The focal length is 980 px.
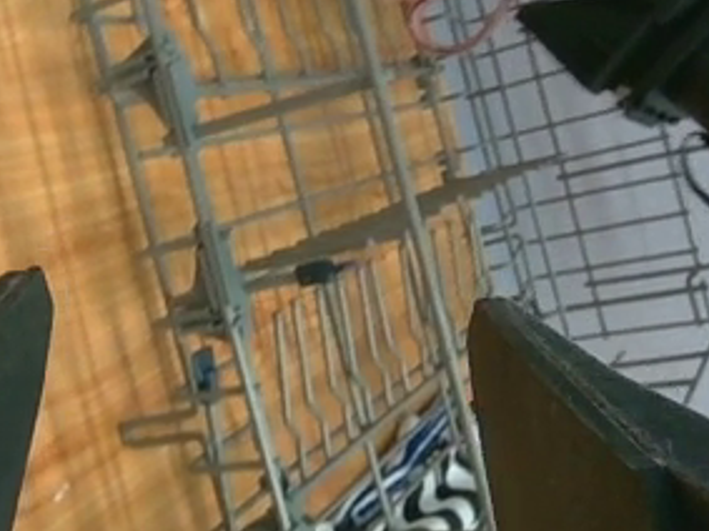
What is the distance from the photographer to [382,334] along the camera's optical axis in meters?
0.64

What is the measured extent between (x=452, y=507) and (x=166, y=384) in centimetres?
24.1

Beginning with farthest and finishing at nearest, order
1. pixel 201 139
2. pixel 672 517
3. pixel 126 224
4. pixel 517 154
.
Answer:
pixel 517 154, pixel 126 224, pixel 201 139, pixel 672 517

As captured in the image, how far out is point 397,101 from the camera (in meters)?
0.69

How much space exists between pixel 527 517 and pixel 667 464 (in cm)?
3.6

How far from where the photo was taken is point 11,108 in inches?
15.18

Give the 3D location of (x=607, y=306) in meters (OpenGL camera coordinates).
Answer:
(0.213, -0.033, -0.862)

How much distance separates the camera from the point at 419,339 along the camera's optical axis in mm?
677

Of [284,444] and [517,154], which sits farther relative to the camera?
[517,154]

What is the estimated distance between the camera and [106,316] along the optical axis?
41.9 cm

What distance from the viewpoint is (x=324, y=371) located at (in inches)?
22.52

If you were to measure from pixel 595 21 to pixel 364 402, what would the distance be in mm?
255

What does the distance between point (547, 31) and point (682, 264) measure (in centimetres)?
32.2

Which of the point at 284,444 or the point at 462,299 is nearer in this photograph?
the point at 284,444

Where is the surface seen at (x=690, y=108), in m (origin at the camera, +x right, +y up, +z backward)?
(0.187, 0.088, -0.560)

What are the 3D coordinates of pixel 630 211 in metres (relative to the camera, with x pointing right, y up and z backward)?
(0.228, 0.046, -0.840)

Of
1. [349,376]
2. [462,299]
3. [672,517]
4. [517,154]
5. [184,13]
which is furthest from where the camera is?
[517,154]

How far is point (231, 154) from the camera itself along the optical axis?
52.3 centimetres

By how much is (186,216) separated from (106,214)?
5.6cm

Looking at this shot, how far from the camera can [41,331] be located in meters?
0.14

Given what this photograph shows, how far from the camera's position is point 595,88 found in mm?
567

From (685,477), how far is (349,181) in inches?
21.97
